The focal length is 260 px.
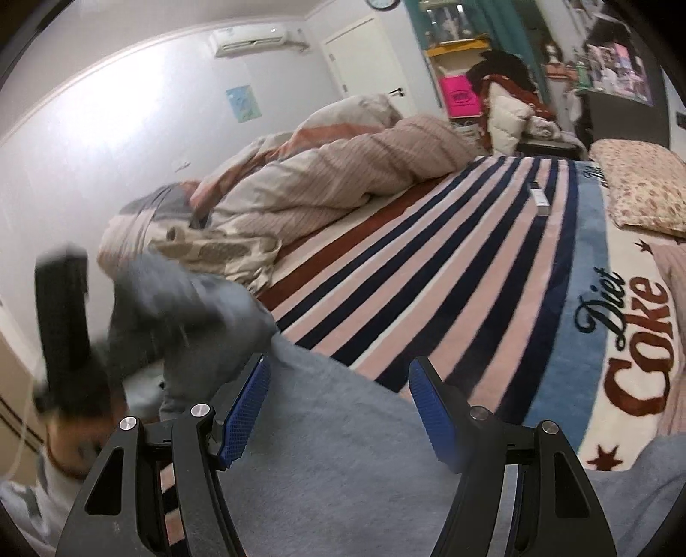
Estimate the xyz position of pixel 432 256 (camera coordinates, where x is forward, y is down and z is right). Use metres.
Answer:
(0.430, -0.061, 0.163)

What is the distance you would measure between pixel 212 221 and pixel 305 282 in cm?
37.0

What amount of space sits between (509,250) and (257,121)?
108.40 inches

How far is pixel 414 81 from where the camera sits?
6.822 feet

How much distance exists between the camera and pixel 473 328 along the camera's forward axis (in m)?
0.28

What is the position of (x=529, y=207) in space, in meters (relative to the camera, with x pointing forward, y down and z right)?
(0.442, -0.185, 0.419)

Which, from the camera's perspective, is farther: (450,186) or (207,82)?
(207,82)

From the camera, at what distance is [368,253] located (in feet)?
1.67

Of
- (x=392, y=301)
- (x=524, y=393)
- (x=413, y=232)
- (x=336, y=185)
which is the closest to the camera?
(x=524, y=393)

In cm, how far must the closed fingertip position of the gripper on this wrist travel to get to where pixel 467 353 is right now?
19.4

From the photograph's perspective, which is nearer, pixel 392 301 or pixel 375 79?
pixel 392 301

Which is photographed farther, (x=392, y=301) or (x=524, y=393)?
(x=392, y=301)

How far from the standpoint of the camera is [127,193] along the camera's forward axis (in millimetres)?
1599

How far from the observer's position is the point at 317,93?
2567mm

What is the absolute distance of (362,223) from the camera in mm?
636

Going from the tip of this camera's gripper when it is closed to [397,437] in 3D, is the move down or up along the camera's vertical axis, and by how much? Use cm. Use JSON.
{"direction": "down", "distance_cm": 9.5}

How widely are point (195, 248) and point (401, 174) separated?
0.55 m

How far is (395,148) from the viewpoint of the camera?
603mm

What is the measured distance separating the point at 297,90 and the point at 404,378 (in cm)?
327.9

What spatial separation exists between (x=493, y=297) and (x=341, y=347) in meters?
0.21

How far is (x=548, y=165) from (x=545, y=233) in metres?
0.50

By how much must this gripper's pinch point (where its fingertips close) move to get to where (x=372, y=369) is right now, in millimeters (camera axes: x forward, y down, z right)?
(161, 53, 39)

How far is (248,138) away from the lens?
2226mm

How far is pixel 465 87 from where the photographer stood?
1.58 metres

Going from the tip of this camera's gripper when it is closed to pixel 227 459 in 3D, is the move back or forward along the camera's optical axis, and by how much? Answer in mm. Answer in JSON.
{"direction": "back", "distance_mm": 69}

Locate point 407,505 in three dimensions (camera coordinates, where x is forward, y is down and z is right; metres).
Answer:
(0.152, 0.170, 0.056)

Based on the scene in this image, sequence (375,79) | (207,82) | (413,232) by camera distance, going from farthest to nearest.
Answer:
(375,79) > (207,82) > (413,232)
